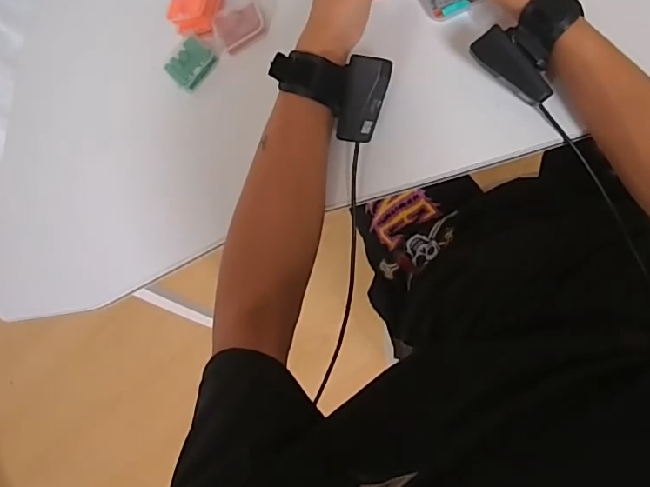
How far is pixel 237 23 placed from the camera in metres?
0.515

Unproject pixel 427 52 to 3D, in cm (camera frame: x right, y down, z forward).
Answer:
(8.9, -16.6, 43.8)

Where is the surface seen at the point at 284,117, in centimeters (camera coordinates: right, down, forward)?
(-3.3, -9.8, 41.2)

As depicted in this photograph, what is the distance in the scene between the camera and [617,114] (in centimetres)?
31.9

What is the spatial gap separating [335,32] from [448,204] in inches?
10.40

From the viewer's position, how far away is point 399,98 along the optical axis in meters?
0.443

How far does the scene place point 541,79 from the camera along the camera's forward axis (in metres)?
0.362

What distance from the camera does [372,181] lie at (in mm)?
439

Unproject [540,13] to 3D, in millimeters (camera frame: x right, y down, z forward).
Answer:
(151, -158, 326)

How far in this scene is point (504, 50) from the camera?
364 millimetres

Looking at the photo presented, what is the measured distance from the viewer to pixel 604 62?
318 millimetres

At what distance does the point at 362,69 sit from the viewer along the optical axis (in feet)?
1.313

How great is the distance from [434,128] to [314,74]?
10.8 cm

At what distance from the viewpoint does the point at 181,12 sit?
0.524 m
